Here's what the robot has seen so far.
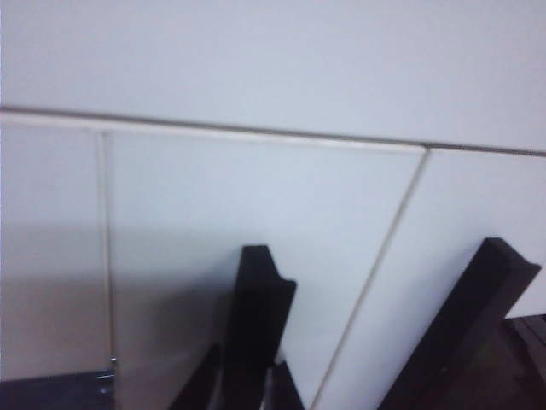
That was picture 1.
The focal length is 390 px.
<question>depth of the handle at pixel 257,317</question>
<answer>3.4 in</answer>
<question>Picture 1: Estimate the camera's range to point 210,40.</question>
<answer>2.8 in</answer>
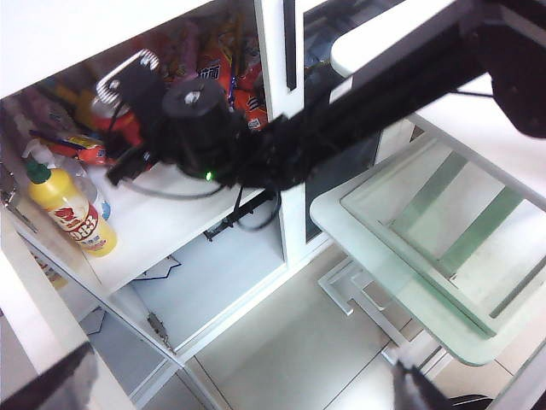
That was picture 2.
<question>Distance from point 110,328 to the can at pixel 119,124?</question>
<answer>30.6 in</answer>
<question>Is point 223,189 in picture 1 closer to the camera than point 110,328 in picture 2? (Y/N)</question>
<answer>Y</answer>
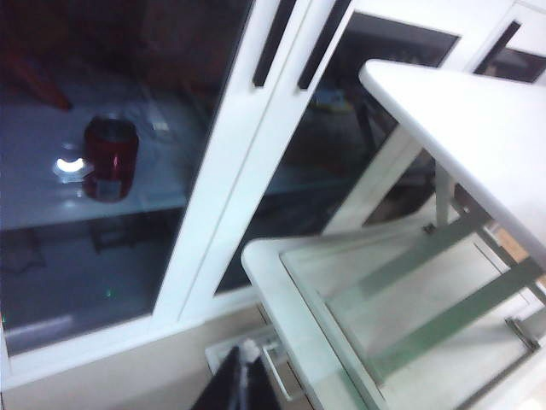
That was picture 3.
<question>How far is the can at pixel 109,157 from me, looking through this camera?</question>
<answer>19.8 in</answer>
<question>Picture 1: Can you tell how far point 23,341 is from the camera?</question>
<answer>3.8 in</answer>
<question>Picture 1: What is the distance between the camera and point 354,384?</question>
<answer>5.9 in</answer>
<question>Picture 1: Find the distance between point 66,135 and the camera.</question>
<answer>2.9 in</answer>
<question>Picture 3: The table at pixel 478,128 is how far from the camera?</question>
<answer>18.7 in</answer>
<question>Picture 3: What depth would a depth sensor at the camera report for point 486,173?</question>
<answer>15.6 in</answer>
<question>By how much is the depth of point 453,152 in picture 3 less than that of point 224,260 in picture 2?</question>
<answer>29.9 in</answer>
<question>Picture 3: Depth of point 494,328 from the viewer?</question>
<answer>32.7 in</answer>
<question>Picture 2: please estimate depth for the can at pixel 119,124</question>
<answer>19.0 in</answer>
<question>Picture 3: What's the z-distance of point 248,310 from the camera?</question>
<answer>43.4 in</answer>
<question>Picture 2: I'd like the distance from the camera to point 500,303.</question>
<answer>28.4 in</answer>
